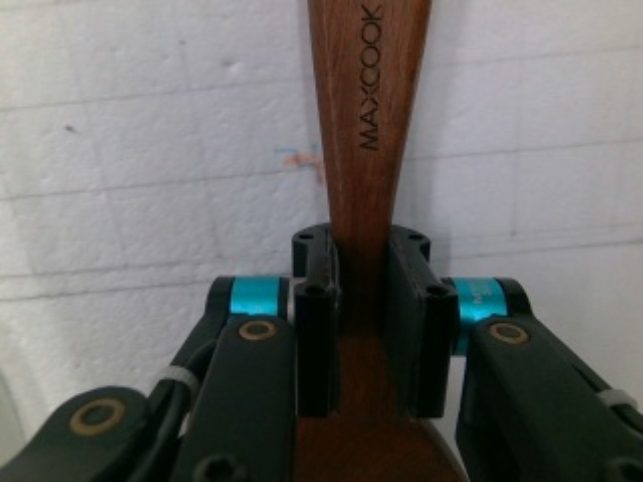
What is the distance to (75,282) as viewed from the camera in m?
0.108

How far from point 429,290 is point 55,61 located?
0.090 meters

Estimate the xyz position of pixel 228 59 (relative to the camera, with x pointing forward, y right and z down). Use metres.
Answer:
(0.092, -0.020, -0.039)

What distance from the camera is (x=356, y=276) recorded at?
0.282 feet

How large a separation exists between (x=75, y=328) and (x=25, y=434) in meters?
0.040

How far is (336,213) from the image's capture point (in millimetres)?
82

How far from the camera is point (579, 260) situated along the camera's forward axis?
0.109 meters

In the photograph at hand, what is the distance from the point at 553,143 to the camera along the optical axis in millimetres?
99

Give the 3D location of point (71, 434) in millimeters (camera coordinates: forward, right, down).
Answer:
(51, -30, 23)

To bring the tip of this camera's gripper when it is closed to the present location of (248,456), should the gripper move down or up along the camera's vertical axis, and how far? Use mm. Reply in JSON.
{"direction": "down", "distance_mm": 16}

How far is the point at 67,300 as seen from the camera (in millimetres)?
110

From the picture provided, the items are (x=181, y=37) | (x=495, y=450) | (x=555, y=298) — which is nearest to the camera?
(x=495, y=450)

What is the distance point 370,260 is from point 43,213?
0.078 m

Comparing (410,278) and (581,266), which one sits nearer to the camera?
(410,278)

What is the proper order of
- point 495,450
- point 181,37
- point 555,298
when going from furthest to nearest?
point 555,298 > point 181,37 > point 495,450

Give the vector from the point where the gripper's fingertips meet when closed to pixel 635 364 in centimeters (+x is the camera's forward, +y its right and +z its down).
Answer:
(0.6, 7.8, 2.6)

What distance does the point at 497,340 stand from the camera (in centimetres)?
6.5

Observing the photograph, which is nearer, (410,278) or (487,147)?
(410,278)

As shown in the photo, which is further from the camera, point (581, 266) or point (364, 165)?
point (581, 266)

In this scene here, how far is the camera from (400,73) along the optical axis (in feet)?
0.239

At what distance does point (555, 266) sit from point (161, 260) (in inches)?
3.85

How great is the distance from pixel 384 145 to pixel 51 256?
0.085 metres

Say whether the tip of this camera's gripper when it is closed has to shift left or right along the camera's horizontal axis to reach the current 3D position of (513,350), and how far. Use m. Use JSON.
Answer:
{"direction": "right", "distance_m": 0.020}

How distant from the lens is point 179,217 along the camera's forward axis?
4.06 inches

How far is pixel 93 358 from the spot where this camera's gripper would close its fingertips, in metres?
0.073

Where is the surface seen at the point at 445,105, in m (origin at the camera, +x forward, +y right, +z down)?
(0.096, 0.027, -0.030)

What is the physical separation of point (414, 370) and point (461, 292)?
1.5cm
